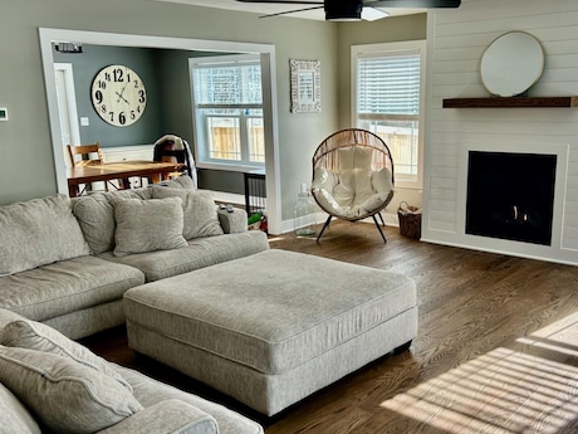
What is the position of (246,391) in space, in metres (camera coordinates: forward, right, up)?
(2.68, -0.19, -0.80)

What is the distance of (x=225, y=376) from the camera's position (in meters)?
2.76

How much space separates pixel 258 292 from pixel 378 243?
126 inches

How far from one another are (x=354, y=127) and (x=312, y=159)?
68 centimetres

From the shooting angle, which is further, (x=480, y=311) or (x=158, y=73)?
(x=158, y=73)

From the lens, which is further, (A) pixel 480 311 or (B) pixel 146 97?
(B) pixel 146 97

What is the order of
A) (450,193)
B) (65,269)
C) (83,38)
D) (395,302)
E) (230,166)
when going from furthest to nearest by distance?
1. (230,166)
2. (450,193)
3. (83,38)
4. (65,269)
5. (395,302)

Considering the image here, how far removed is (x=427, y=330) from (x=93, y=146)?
5.27 metres

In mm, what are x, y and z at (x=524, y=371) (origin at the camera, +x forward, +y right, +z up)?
(3088, 1291, -848)

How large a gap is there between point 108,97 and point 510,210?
592cm

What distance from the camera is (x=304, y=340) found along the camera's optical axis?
2.67m

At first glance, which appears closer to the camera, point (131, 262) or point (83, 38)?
point (131, 262)

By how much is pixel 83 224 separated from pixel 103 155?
4.55 m

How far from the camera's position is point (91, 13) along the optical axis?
15.9 ft

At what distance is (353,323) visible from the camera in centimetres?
291

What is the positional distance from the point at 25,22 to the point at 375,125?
385cm

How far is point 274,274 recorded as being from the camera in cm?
333

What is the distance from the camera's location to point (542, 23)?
4942mm

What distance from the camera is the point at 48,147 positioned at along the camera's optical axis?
4712 mm

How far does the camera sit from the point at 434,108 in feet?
18.9

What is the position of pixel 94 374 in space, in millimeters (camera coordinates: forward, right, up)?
(1626, -530, -431)

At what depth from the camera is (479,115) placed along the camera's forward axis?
545 centimetres

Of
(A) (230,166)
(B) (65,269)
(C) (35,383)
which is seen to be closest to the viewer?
(C) (35,383)
